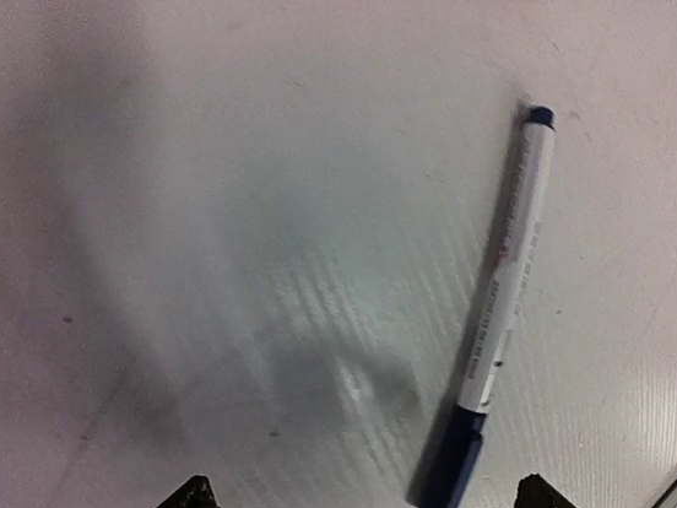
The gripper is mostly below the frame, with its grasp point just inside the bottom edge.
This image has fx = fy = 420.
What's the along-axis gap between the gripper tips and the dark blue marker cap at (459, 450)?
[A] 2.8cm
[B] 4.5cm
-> A
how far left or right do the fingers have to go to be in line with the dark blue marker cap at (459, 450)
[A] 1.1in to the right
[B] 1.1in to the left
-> A
